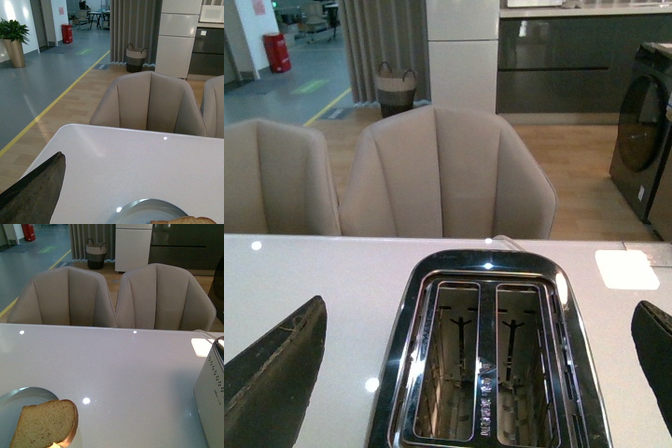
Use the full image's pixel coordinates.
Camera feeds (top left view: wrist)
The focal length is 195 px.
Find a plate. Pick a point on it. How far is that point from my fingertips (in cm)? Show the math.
Where the fingertips would meet: at (143, 160), depth ≈ 10.2 cm
Plate: at (134, 216), depth ≈ 43.5 cm
Forward = object depth - fingertip depth = 43.5 - 10.2 = 33.3 cm
Right of the fingertips ≈ 0.9 cm
Down from the fingertips ≈ 19.6 cm
Distance = √(forward² + right² + down²) = √(33.3² + 0.9² + 19.6²) = 38.7 cm
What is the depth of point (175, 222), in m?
0.40
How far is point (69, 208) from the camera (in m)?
0.46
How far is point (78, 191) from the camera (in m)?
0.51
